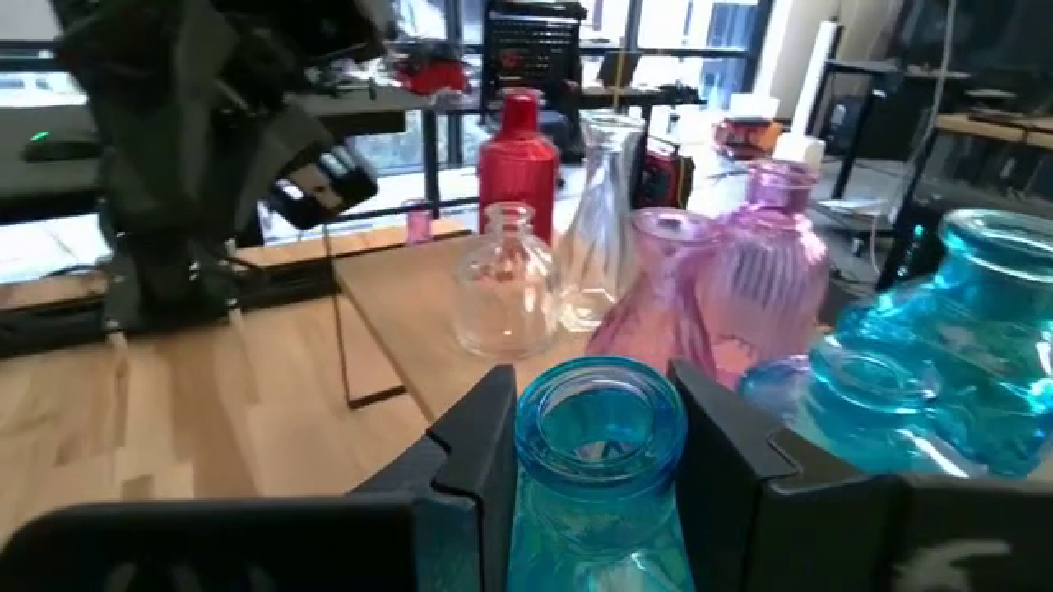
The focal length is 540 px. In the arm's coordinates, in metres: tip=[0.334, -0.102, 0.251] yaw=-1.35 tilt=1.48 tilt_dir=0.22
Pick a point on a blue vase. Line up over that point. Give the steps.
Blue vase: at (601, 420)
Spot straight below the gripper: (589, 387)
Gap right in the image ≈ 0.002 m
Gap up in the image ≈ -0.011 m
Image right, in the arm's axes = (cos(yaw), sin(yaw)) = (cos(-1.35), sin(-1.35)) = (0.219, -0.976)
Image up, in the arm's axes = (-sin(yaw), cos(yaw)) = (0.976, 0.219)
Move = gap right × image right + gap up × image up = 0.002 × (0.219, -0.976) + (-0.011) × (0.976, 0.219) = (-0.010, -0.004) m
Target = tip + move = (0.334, -0.102) + (-0.010, -0.004) = (0.324, -0.106) m
Distance to move = √((-0.010)² + (-0.004)²) = 0.011 m
Lined up already (within 0.02 m)? 0.011 < 0.02, so yes
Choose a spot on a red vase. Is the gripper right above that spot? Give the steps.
Red vase: at (517, 153)
Spot straight below the gripper: (589, 387)
Gap right in the image ≈ -0.026 m
Gap up in the image ≈ 0.296 m
Image right, in the arm's axes = (cos(yaw), sin(yaw)) = (cos(-1.35), sin(-1.35)) = (0.219, -0.976)
Image up, in the arm's axes = (-sin(yaw), cos(yaw)) = (0.976, 0.219)
Move = gap right × image right + gap up × image up = -0.026 × (0.219, -0.976) + 0.296 × (0.976, 0.219) = (0.283, 0.090) m
Target = tip + move = (0.334, -0.102) + (0.283, 0.090) = (0.617, -0.012) m
Distance to move = √(0.283² + 0.090²) = 0.297 m
Lined up (within 0.02 m)? 0.297 ≥ 0.02, so no
